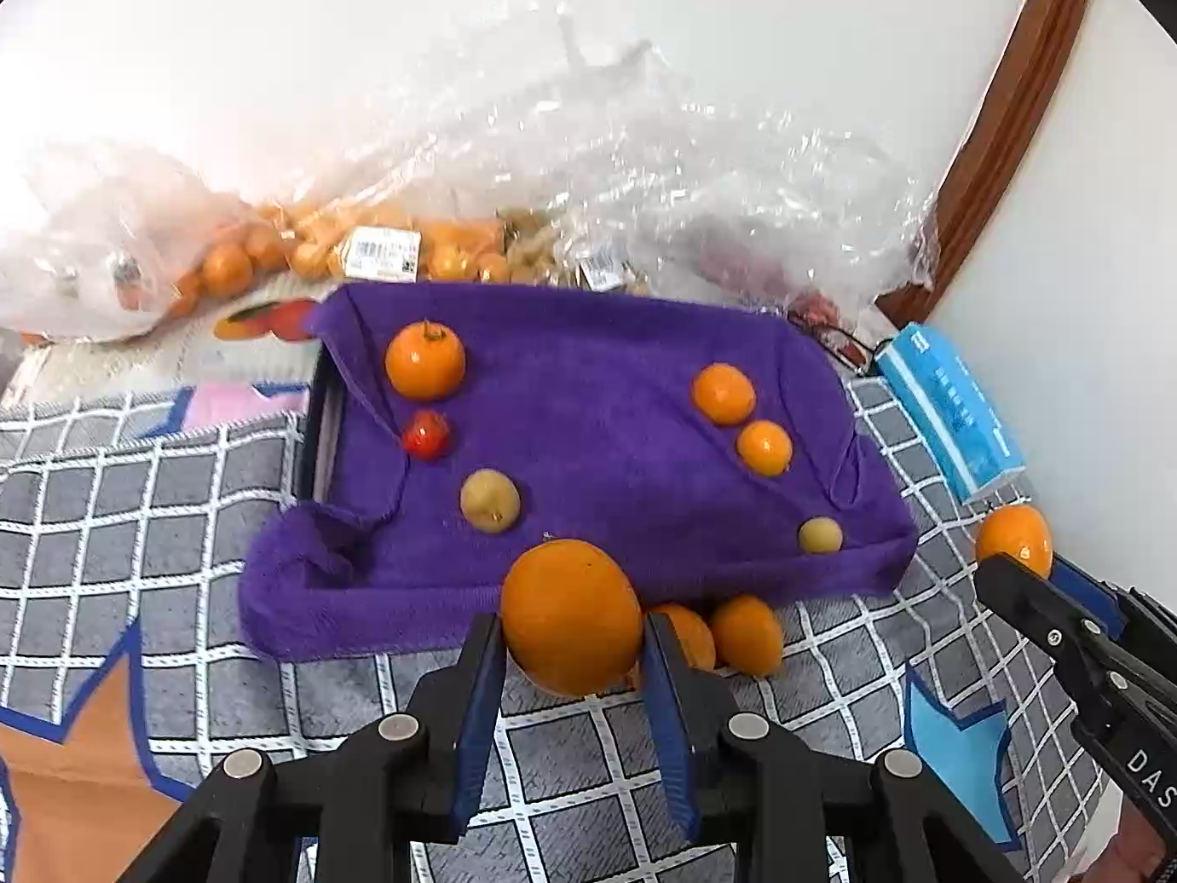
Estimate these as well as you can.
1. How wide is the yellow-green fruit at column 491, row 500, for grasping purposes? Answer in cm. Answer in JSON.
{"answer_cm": 2.9}
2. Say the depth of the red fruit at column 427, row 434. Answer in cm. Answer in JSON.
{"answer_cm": 24.4}
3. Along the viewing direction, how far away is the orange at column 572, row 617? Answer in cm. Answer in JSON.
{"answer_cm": 10.8}
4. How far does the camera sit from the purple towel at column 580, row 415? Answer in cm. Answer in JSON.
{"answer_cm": 30.0}
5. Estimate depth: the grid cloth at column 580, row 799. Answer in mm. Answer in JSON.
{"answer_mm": 183}
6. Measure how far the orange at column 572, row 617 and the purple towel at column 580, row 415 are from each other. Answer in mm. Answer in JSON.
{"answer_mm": 205}
